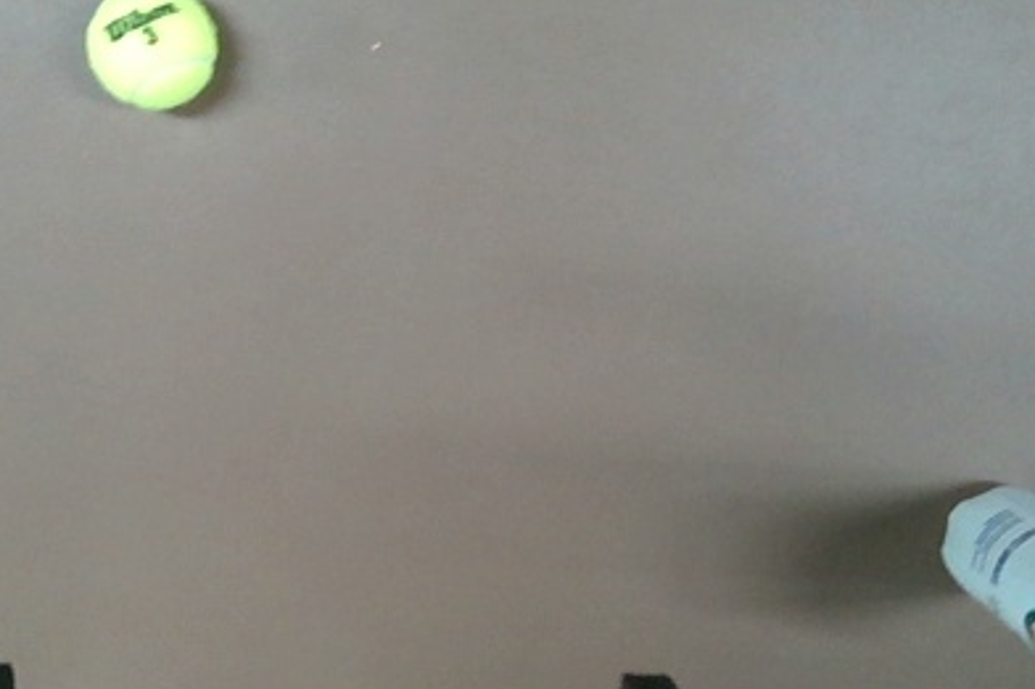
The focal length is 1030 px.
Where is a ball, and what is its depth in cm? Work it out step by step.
Position in the image: (149, 30)
Endpoints: (88, 44), (217, 44)
Span in the image = 217 - 88 = 129 px
Physical span ≈ 6.8 cm
Distance from the camera = focal length * physical span / span in the image = 1030 * 6.8 / 129 = 54.3 cm
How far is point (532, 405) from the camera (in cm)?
63.3
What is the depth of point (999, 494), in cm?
61.9
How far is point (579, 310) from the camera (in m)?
0.620
